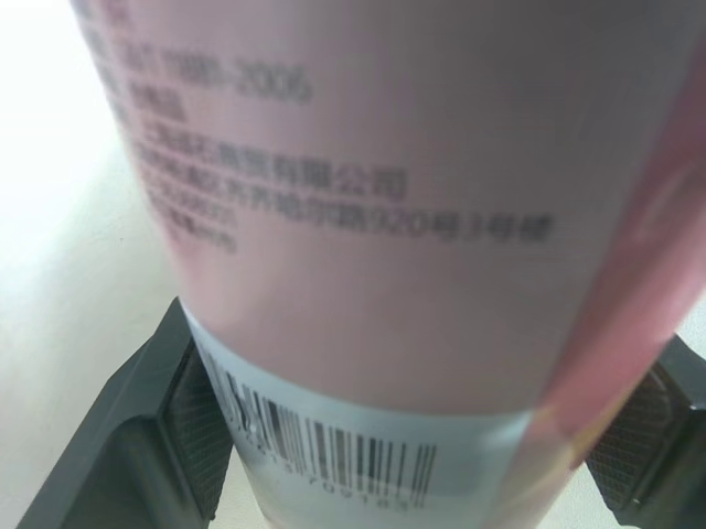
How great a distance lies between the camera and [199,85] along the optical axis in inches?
1.55

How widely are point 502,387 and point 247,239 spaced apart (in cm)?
3.5

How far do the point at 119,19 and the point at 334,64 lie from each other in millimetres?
22

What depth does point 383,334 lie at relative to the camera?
48 millimetres

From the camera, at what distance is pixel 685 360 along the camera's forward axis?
0.200 ft

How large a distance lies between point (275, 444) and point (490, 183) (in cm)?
4.5

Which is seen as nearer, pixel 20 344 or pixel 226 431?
pixel 226 431

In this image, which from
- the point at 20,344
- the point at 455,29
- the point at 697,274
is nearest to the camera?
the point at 455,29

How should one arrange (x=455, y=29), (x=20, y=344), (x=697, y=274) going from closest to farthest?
1. (x=455, y=29)
2. (x=697, y=274)
3. (x=20, y=344)

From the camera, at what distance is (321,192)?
0.041 metres

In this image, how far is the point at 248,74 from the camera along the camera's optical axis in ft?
0.121

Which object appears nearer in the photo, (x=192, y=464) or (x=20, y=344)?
(x=192, y=464)

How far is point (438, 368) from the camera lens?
0.164 feet

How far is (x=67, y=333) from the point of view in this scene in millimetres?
122

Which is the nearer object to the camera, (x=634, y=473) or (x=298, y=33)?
(x=298, y=33)

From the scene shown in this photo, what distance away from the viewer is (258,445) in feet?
0.203

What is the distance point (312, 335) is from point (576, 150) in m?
0.033

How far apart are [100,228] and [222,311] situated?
94 millimetres

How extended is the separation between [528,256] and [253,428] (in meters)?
0.043

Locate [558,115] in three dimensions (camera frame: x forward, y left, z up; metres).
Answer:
(0.035, -0.017, 0.012)

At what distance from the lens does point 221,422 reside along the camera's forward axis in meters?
0.069

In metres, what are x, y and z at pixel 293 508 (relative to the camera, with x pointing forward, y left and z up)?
(0.066, 0.009, -0.038)

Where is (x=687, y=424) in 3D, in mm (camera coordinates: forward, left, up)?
(56, -45, -22)
